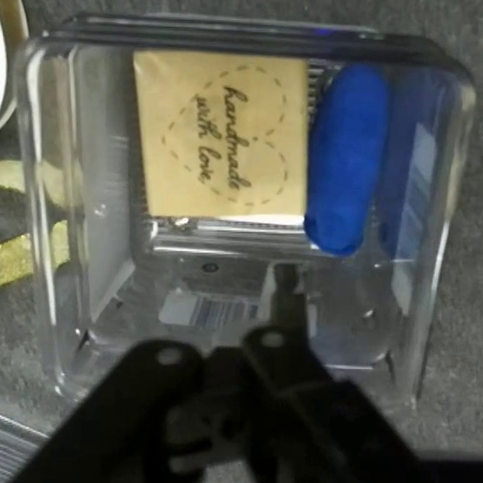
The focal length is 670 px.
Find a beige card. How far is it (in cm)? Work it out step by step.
Position in the image: (222, 100)
Endpoints: (141, 134), (306, 134)
Size in the image = 306 - 141 = 165 px
Physical size ≈ 5.0 cm
Distance = focal length · physical size / size in the image = 670 · 5.0 / 165 = 20.3 cm
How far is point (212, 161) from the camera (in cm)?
20.3
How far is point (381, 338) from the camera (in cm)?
20.4
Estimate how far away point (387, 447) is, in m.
0.089
